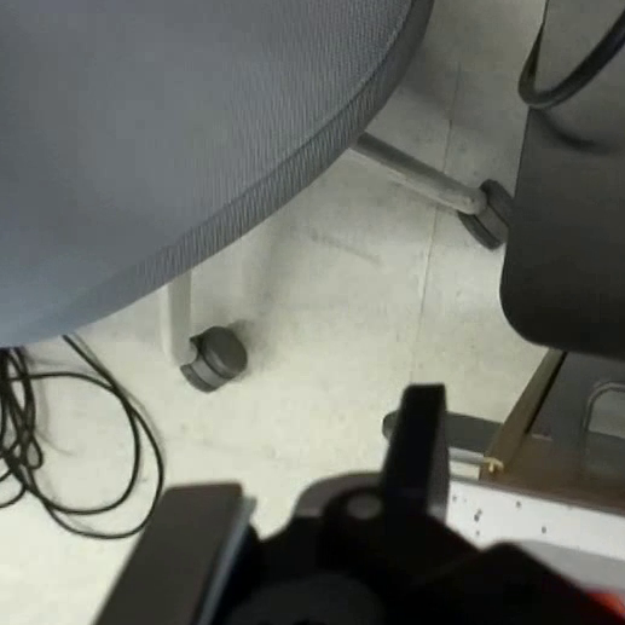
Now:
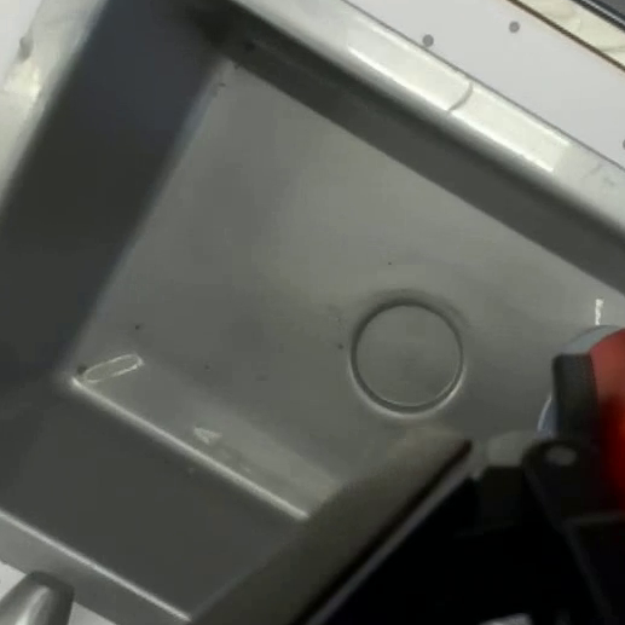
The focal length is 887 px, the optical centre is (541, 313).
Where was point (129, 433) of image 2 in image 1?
out of view
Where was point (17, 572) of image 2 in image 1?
out of view
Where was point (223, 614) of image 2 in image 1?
on the gripper
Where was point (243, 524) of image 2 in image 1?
out of view
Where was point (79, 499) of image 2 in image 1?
out of view
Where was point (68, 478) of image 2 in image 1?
out of view
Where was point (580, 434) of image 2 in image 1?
on the gripper
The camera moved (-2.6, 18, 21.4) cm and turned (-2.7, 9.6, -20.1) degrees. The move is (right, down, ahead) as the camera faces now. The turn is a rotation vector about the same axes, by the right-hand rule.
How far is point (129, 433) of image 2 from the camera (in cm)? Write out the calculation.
Match in image 1: out of view, so can't triangulate
Depth by eye ≈ 30.2 cm
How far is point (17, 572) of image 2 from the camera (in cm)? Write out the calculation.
Match in image 1: out of view, so can't triangulate
Depth by eye ≈ 26.3 cm
